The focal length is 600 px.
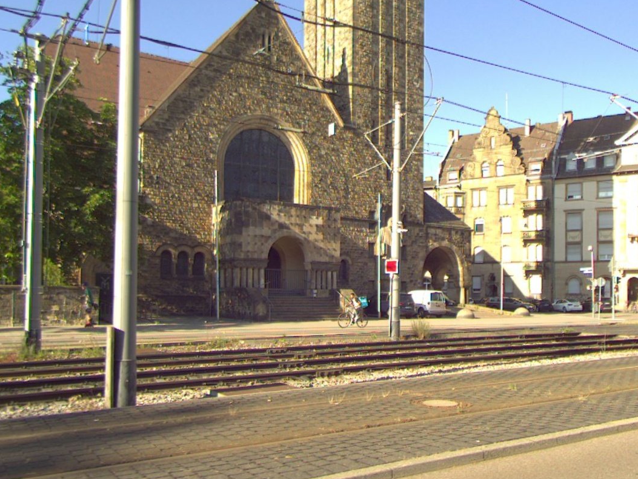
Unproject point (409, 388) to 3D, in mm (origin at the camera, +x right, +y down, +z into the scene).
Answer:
(1315, 2091, 8548)

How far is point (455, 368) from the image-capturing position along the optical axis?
39.2 feet

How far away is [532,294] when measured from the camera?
7255 cm

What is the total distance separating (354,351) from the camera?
50.7 feet

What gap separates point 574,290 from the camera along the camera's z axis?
69.9 metres

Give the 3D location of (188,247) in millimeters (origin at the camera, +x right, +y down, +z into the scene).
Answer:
(-8074, 523, 37048)

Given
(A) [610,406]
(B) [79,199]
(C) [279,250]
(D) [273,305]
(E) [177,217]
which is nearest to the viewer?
(A) [610,406]

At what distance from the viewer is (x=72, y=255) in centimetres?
2796

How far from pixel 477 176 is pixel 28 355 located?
69860 millimetres

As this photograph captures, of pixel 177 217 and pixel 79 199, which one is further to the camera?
pixel 177 217

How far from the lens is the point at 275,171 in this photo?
1634 inches

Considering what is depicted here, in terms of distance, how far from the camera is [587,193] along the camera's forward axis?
70174mm

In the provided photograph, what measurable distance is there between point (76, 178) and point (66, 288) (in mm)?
4868

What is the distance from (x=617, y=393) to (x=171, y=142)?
107 ft

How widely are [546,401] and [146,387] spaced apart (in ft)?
20.4

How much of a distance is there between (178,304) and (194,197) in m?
6.49

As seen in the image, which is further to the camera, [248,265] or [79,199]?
[248,265]

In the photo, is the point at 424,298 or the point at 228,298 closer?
the point at 228,298

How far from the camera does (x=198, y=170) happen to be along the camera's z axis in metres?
37.8

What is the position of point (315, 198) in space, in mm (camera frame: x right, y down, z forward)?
(-234, -2751, 42204)

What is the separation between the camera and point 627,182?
6795 cm

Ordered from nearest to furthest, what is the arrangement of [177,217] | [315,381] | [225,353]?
[315,381] → [225,353] → [177,217]

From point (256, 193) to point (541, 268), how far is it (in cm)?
4476
